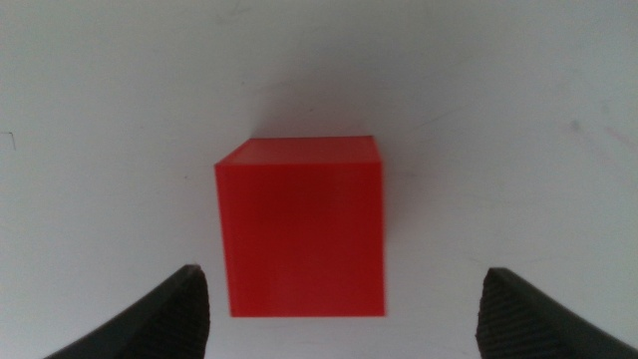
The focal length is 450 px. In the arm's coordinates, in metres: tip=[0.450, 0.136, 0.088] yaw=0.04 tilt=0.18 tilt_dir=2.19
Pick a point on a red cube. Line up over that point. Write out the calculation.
Red cube: pixel (302, 226)
Where the gripper would land: (348, 263)
Offset right in the picture ≈ -0.015 m
Offset up in the picture ≈ 0.013 m
Picture right, in the arm's axes = (cos(yaw), sin(yaw)) = (cos(0.04), sin(0.04)) = (0.999, 0.040)
Picture up, in the arm's axes = (-sin(yaw), cos(yaw)) = (-0.040, 0.999)
Move = offset right × picture right + offset up × picture up = -0.015 × (0.999, 0.040) + 0.013 × (-0.040, 0.999) = (-0.016, 0.012) m
Target = tip + move = (0.450, 0.136) + (-0.016, 0.012) = (0.434, 0.148) m
Length of the move = √((-0.016)² + 0.012²) = 0.02000 m
Lined up before moving (within 0.02 m)? 0.02000 ≥ 0.02, so no
